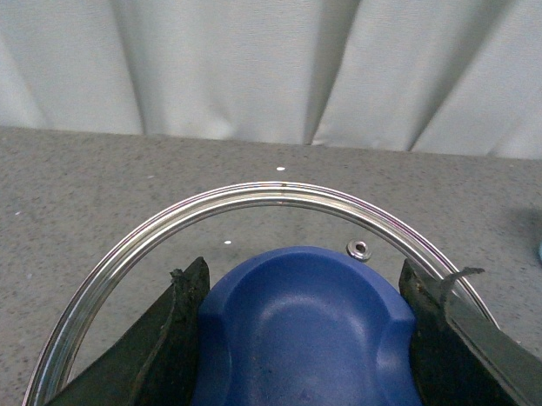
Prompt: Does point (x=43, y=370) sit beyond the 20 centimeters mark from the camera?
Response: No

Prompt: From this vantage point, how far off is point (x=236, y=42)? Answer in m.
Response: 0.315 meters

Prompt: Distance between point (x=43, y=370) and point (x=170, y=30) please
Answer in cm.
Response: 30.1 centimeters

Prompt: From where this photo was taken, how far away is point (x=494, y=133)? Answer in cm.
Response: 40.5 centimeters

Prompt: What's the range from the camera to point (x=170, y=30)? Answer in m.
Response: 0.322 meters

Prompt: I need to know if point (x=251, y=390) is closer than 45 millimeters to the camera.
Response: No

